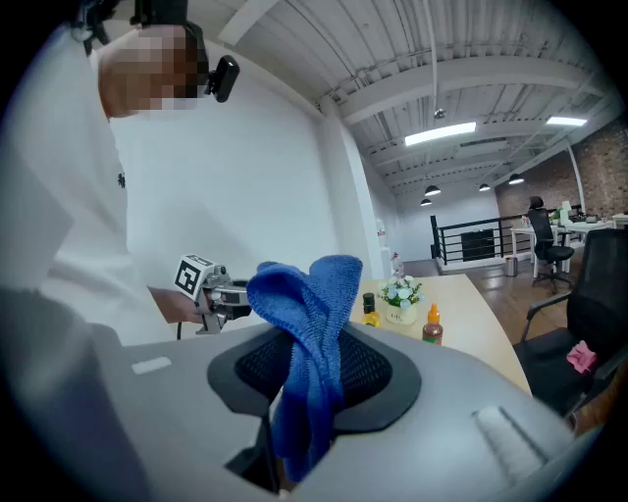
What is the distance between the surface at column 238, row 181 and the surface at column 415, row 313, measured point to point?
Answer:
102.7 centimetres or so.
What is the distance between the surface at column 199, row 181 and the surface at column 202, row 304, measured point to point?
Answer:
62.1 centimetres or so.
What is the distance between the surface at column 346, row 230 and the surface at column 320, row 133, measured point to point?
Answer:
119.5 centimetres or so.
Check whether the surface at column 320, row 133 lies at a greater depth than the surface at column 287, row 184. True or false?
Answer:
true
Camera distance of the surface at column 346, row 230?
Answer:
Its depth is about 148.8 centimetres.
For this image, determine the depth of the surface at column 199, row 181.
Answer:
Estimated at 54.7 centimetres.
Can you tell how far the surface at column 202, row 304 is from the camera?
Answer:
21.6 centimetres or so.
